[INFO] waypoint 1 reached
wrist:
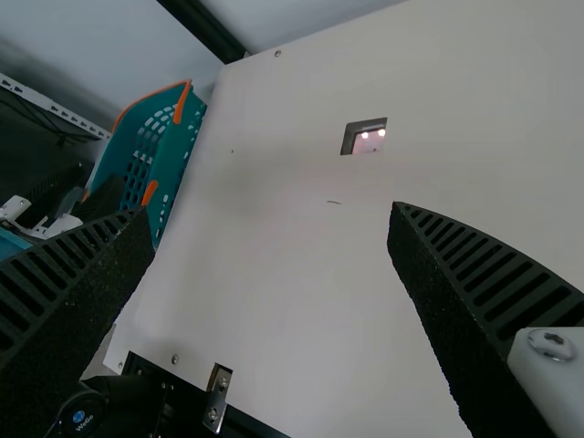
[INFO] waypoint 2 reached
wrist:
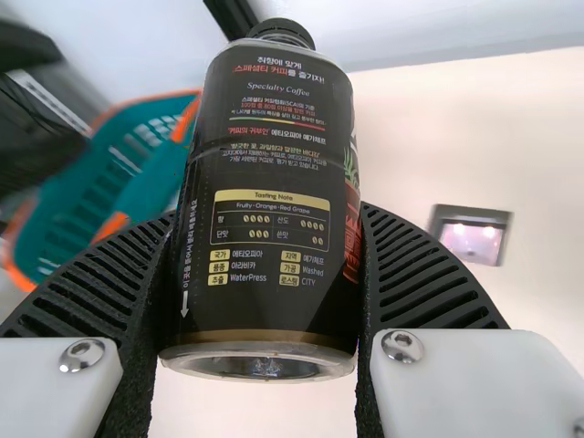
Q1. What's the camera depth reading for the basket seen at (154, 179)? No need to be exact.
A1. 19 inches

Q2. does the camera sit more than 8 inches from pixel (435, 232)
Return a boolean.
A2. true

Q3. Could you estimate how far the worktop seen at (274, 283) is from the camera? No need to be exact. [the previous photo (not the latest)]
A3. 19 inches

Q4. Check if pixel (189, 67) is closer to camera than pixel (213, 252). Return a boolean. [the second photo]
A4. false

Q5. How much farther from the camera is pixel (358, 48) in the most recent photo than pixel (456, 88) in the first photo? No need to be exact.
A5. 4 inches

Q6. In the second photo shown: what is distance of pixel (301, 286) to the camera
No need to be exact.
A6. 3 inches

